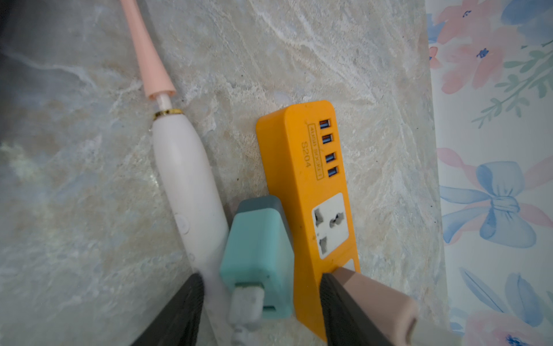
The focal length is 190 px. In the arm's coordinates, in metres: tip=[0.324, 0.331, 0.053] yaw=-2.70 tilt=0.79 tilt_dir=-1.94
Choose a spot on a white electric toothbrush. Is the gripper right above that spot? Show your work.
White electric toothbrush: at (179, 152)
Where the gripper would land: (231, 259)
Gap right in the picture ≈ -0.038 m
Gap up in the picture ≈ 0.059 m
Picture right, in the arm's axes = (cos(yaw), sin(yaw)) = (cos(-2.70), sin(-2.70)) = (-0.904, -0.427)
Picture up, in the arm's axes = (-sin(yaw), cos(yaw)) = (0.427, -0.904)
Move = gap right · picture right + gap up · picture up = -0.038 · (-0.904, -0.427) + 0.059 · (0.427, -0.904) = (0.060, -0.037) m
Target = tip + move = (0.324, 0.331) + (0.060, -0.037) = (0.384, 0.294) m
Distance to move = √(0.060² + (-0.037)²) = 0.070 m
Lined up (within 0.02 m)? 0.070 ≥ 0.02, so no
